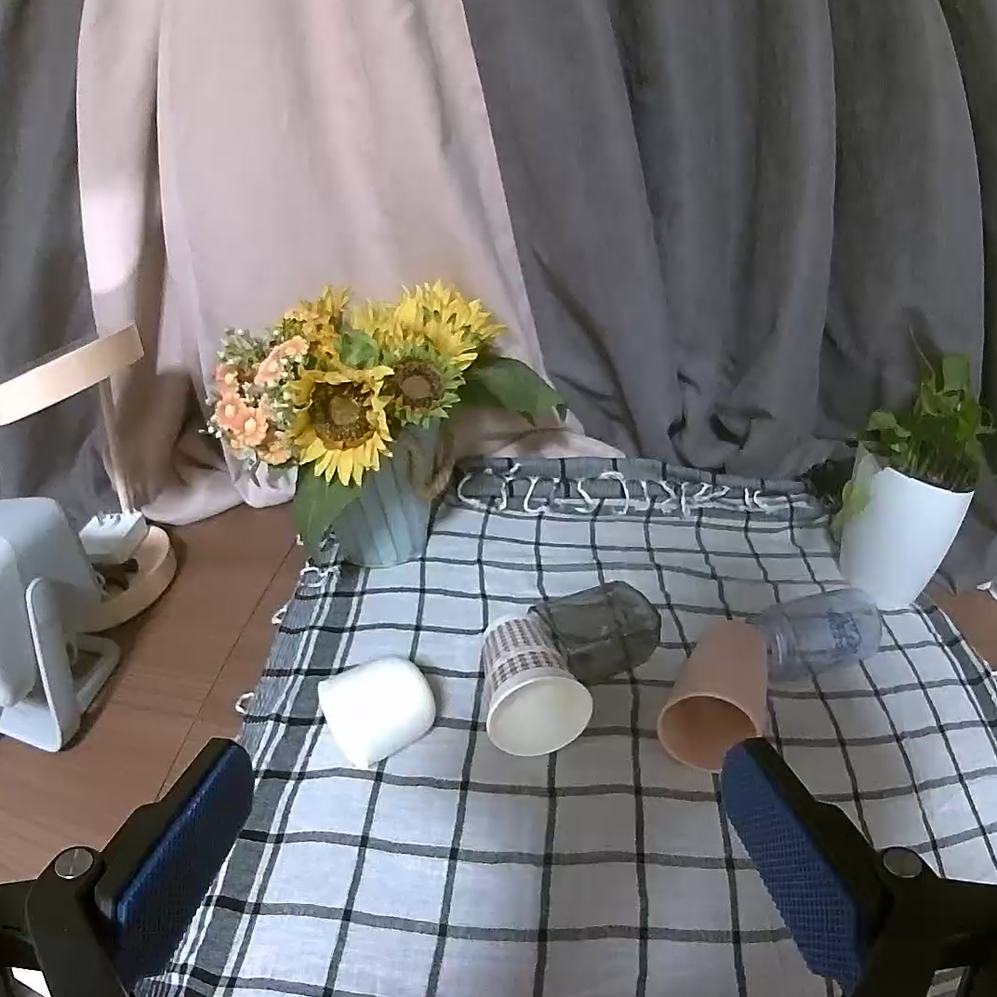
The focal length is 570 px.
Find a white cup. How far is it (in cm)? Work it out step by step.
Location: (378, 706)
Opposite edges: (330, 731), (427, 683)
Size in pixels = √((427 − 330)² + (731 − 683)²) = 108 px
Actual size ≈ 7.5 cm
Depth = focal length × actual size / size in pixels = 570 × 7.5 / 108 = 39.6 cm
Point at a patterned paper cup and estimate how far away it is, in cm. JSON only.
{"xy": [538, 702], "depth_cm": 37.2}
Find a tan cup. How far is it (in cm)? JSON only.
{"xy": [734, 697], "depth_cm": 33.8}
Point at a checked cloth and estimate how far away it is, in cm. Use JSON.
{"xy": [459, 924], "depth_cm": 29.4}
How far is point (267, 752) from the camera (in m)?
0.39
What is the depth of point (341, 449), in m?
0.43
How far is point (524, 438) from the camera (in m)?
0.68
